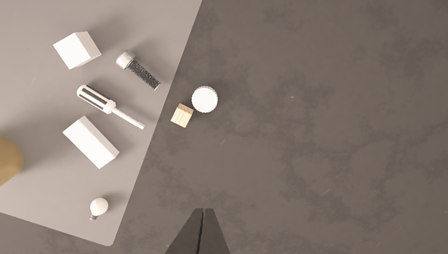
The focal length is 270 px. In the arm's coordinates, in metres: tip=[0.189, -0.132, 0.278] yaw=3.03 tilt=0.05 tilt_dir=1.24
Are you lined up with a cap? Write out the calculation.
Cap: at (204, 99)
Where the gripper would land: (220, 73)
Gap right in the image ≈ -0.021 m
Gap up in the image ≈ -0.034 m
Image right, in the arm's axes = (cos(yaw), sin(yaw)) = (cos(3.03), sin(3.03)) = (-0.994, 0.111)
Image up, in the arm's axes = (-sin(yaw), cos(yaw)) = (-0.111, -0.994)
Move = gap right × image right + gap up × image up = -0.021 × (-0.994, 0.111) + (-0.034) × (-0.111, -0.994) = (0.025, 0.031) m
Target = tip + move = (0.189, -0.132) + (0.025, 0.031) = (0.214, -0.101) m
Length of the move = √(0.025² + 0.031²) = 0.040 m
Lined up (within 0.02 m)? 0.040 ≥ 0.02, so no
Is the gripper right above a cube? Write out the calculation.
Cube: at (182, 115)
Where the gripper would land: (220, 73)
Gap right in the image ≈ -0.051 m
Gap up in the image ≈ -0.054 m
Image right, in the arm's axes = (cos(yaw), sin(yaw)) = (cos(3.03), sin(3.03)) = (-0.994, 0.111)
Image up, in the arm's axes = (-sin(yaw), cos(yaw)) = (-0.111, -0.994)
Move = gap right × image right + gap up × image up = -0.051 × (-0.994, 0.111) + (-0.054) × (-0.111, -0.994) = (0.057, 0.048) m
Target = tip + move = (0.189, -0.132) + (0.057, 0.048) = (0.246, -0.084) m
Length of the move = √(0.057² + 0.048²) = 0.075 m
Lined up (within 0.02 m)? 0.075 ≥ 0.02, so no
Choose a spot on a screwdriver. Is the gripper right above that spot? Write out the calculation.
Screwdriver: at (104, 103)
Where the gripper would land: (220, 73)
Gap right in the image ≈ -0.159 m
Gap up in the image ≈ -0.040 m
Image right, in the arm's axes = (cos(yaw), sin(yaw)) = (cos(3.03), sin(3.03)) = (-0.994, 0.111)
Image up, in the arm's axes = (-sin(yaw), cos(yaw)) = (-0.111, -0.994)
Move = gap right × image right + gap up × image up = -0.159 × (-0.994, 0.111) + (-0.040) × (-0.111, -0.994) = (0.162, 0.022) m
Target = tip + move = (0.189, -0.132) + (0.162, 0.022) = (0.351, -0.110) m
Length of the move = √(0.162² + 0.022²) = 0.163 m
Lined up (within 0.02 m)? 0.163 ≥ 0.02, so no
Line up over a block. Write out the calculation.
Block: at (91, 142)
Where the gripper would land: (220, 73)
Gap right in the image ≈ -0.186 m
Gap up in the image ≈ -0.097 m
Image right, in the arm's axes = (cos(yaw), sin(yaw)) = (cos(3.03), sin(3.03)) = (-0.994, 0.111)
Image up, in the arm's axes = (-sin(yaw), cos(yaw)) = (-0.111, -0.994)
Move = gap right × image right + gap up × image up = -0.186 × (-0.994, 0.111) + (-0.097) × (-0.111, -0.994) = (0.196, 0.076) m
Target = tip + move = (0.189, -0.132) + (0.196, 0.076) = (0.385, -0.056) m
Length of the move = √(0.196² + 0.076²) = 0.210 m
Lined up before the move (within 0.02 m)? 0.210 ≥ 0.02, so no
